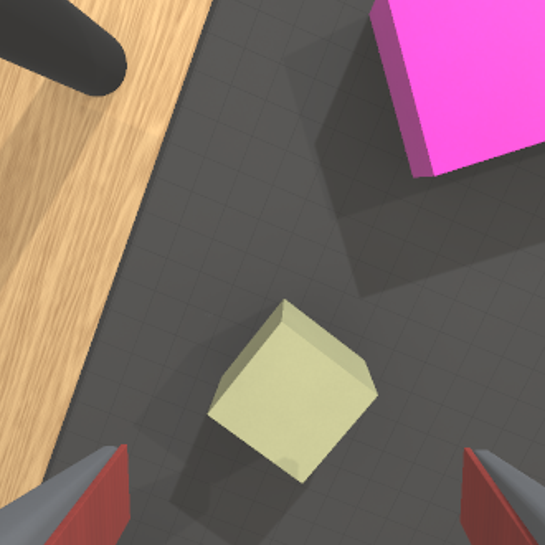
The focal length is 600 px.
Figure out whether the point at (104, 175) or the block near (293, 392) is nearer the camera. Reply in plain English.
From the camera's viewpoint, the closer of the block near (293, 392) and the point at (104, 175) is the block near (293, 392).
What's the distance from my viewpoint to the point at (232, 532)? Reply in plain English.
In camera coordinates, the point at (232, 532) has a depth of 18.9cm.
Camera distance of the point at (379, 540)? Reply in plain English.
The point at (379, 540) is at a depth of 18.7cm.
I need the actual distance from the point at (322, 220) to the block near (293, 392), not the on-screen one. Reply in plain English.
Measured in 3D, the distance from the point at (322, 220) to the block near (293, 392) is 5.2cm.
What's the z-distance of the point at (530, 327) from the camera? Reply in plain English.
The z-distance from the camera to the point at (530, 327) is 17.6cm.
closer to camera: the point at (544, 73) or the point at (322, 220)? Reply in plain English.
Of the point at (322, 220) and the point at (544, 73), the one nearer the lens is the point at (544, 73).
